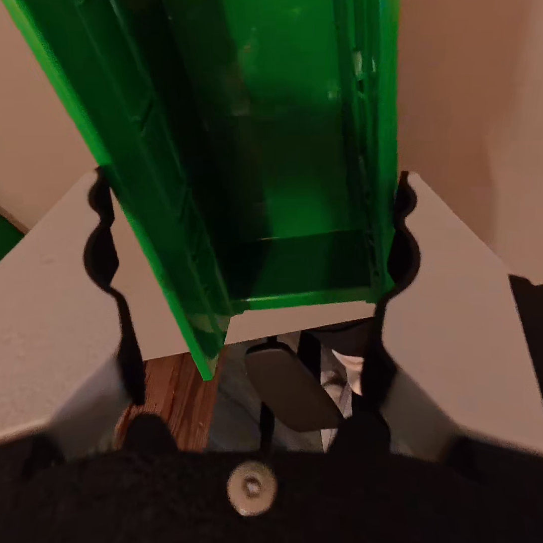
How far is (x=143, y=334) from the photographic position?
0.500 metres

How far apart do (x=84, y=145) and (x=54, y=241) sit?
0.250 meters

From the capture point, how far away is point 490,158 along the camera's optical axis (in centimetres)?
28.3

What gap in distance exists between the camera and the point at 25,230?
1.259ft

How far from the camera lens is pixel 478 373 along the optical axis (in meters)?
0.073

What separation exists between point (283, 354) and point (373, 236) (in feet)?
1.389

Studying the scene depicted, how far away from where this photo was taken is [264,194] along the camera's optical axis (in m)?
0.236

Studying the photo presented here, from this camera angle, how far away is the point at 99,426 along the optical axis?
7.1cm

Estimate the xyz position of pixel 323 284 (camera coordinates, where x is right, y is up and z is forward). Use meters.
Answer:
(0.029, -0.005, 0.235)

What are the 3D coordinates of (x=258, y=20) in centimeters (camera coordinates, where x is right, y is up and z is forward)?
(-0.6, 11.4, 16.6)

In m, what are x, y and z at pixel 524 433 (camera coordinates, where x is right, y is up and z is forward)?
(0.037, -0.023, 0.066)

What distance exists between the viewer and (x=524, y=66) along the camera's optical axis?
23.4 centimetres

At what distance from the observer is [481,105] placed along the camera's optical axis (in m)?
0.254

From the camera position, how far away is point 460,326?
80 mm
